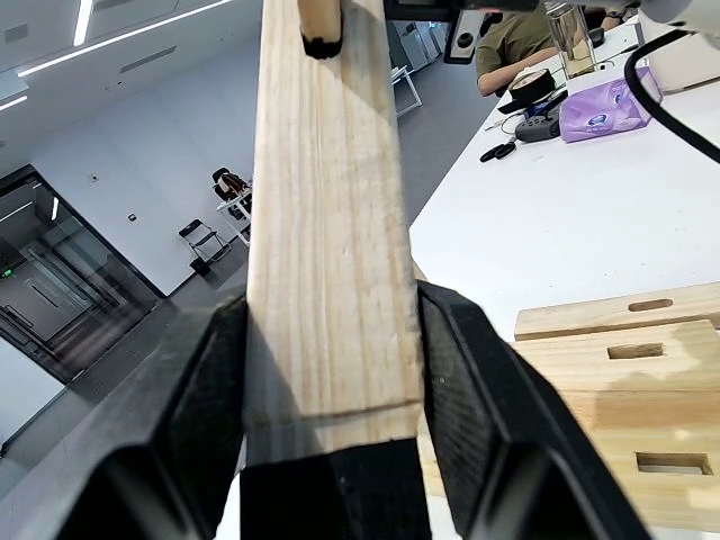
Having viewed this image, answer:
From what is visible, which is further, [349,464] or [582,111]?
[582,111]

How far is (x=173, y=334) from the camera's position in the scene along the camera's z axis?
6.4cm

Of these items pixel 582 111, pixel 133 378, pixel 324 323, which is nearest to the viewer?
pixel 133 378

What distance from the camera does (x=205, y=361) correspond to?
0.061 metres

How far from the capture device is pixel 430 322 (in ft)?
0.244

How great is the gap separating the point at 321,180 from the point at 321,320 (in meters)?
0.039

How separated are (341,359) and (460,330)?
28 millimetres

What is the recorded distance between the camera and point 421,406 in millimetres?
71

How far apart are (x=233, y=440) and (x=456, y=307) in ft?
0.174

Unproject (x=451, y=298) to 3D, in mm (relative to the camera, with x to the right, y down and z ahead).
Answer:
(21, 3, 74)

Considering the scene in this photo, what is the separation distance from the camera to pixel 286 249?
8.7cm

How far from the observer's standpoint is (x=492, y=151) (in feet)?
3.006

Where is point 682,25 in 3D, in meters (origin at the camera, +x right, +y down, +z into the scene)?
(0.206, -0.163, 0.208)

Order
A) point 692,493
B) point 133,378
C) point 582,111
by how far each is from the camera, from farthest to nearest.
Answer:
point 582,111
point 692,493
point 133,378

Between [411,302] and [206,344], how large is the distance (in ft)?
0.143

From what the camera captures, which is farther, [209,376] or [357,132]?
[357,132]

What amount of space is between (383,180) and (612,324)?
345 millimetres

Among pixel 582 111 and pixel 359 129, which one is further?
pixel 582 111

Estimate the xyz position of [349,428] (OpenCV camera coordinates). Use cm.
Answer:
(-0.2, 3.1, 7.2)

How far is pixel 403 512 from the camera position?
64mm

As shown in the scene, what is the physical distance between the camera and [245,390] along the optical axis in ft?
0.241

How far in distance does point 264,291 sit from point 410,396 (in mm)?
42

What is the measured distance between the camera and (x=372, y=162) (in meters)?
0.094
